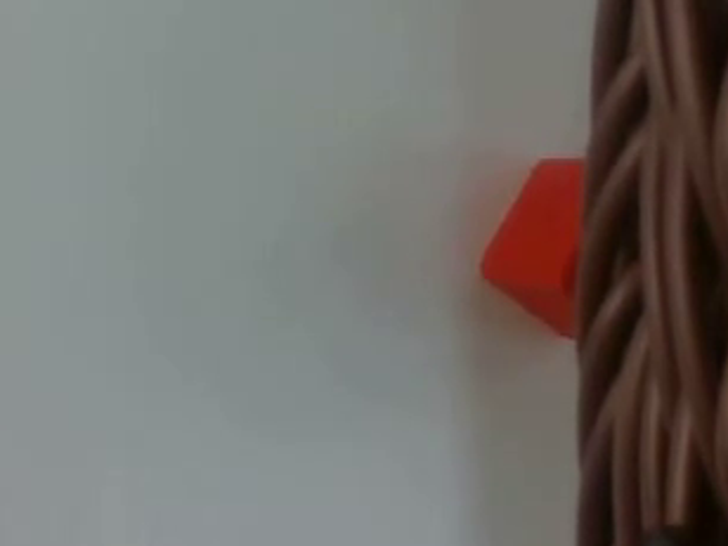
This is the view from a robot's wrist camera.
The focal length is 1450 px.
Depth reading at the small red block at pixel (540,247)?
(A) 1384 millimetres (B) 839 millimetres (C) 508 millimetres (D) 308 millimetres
D
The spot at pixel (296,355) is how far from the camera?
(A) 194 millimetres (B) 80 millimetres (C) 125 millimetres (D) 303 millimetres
D
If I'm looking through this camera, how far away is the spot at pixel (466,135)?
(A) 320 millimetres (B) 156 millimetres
A
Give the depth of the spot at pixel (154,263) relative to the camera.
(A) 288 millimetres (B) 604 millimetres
A
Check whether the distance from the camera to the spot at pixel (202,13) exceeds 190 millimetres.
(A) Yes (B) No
A
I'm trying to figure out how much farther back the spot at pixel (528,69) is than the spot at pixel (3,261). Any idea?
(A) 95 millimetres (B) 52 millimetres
B
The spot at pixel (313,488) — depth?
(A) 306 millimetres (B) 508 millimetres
A
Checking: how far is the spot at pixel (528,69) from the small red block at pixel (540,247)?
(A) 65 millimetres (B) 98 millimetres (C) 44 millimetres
C
